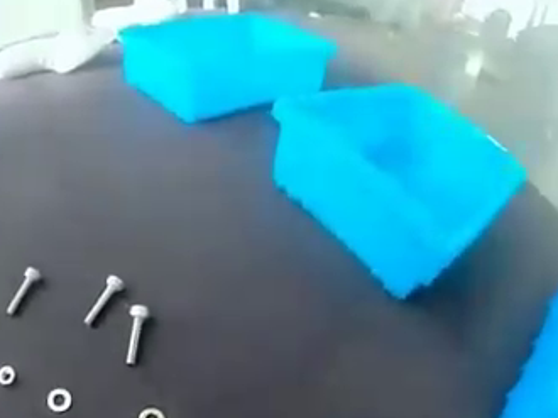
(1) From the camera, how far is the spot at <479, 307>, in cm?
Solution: ~19cm
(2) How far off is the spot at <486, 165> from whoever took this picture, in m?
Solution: ~0.25m
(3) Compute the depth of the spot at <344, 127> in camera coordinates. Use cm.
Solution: ~24cm
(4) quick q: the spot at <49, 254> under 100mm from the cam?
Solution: nope
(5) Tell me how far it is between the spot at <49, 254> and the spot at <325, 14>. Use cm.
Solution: ~62cm
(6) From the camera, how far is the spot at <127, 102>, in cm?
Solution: ~27cm
